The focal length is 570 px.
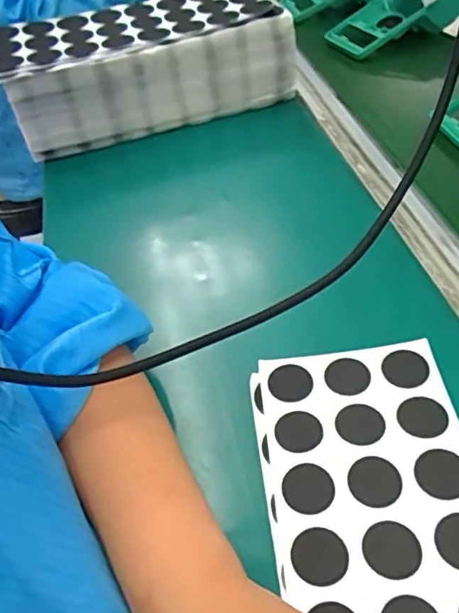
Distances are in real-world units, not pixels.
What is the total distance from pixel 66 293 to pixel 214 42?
14.83 inches

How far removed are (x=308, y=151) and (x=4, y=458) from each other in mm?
455

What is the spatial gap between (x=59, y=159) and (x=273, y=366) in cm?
37.4

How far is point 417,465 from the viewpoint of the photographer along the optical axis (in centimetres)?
33.3

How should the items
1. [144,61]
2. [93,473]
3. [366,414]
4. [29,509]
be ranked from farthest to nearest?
1. [144,61]
2. [366,414]
3. [93,473]
4. [29,509]

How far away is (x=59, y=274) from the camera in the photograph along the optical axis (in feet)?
1.085

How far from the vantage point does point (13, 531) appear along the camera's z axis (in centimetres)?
23.6

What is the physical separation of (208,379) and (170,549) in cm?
13.5

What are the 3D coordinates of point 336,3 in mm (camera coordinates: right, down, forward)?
(162, -460, 862)

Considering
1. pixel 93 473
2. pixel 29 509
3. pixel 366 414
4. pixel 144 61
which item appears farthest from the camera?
pixel 144 61

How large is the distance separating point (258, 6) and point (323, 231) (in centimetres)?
26.0

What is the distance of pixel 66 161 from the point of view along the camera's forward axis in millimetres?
619

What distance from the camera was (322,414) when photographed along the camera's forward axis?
0.363 m

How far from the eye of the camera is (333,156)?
0.576 meters

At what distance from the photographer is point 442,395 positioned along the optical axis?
0.362 m

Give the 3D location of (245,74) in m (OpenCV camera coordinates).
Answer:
(0.018, -0.254, 0.622)

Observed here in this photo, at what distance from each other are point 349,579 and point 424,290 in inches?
8.87

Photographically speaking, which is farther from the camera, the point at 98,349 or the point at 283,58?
the point at 283,58

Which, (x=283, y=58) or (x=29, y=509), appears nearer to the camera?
(x=29, y=509)

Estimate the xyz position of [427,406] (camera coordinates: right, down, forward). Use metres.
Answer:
(0.123, 0.062, 0.358)

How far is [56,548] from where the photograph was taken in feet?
0.807

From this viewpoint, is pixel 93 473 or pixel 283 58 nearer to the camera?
pixel 93 473

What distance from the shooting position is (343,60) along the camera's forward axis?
2.477 feet
